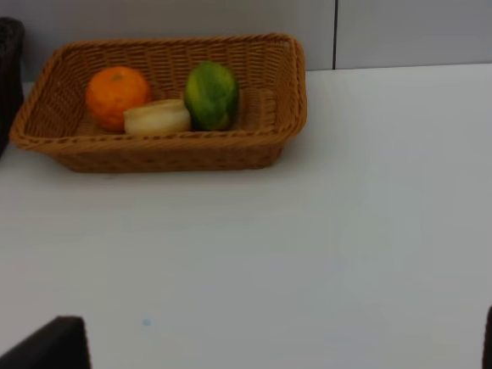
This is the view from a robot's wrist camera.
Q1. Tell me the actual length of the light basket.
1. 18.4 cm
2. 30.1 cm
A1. 2

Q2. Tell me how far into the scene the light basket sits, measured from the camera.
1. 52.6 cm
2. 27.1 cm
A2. 1

